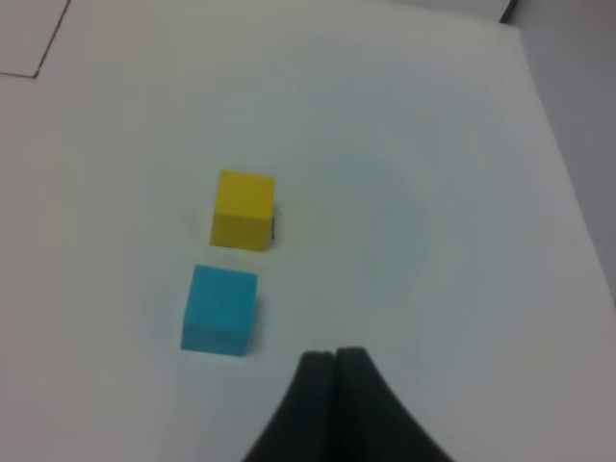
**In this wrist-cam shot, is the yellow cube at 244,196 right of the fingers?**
no

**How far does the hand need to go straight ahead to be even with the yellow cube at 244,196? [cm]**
Roughly 28.5 centimeters ahead of the tips.

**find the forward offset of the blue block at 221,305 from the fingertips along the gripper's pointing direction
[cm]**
21.1 centimeters or so.

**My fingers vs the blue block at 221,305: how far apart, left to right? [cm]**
Approximately 4.9 centimeters to the left.

